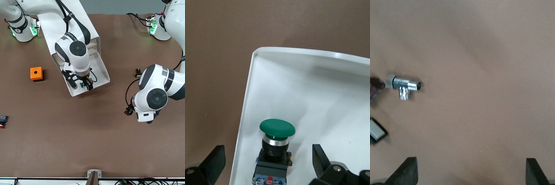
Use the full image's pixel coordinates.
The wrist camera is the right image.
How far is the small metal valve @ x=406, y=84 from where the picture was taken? Around 33.3 cm.
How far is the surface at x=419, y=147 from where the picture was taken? Around 39.0 cm.
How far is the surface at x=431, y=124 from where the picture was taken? Around 36.4 cm.
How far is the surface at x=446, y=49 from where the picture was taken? Around 31.3 cm.
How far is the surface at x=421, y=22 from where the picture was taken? Around 31.2 cm.
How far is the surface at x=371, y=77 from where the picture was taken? Around 35.8 cm.
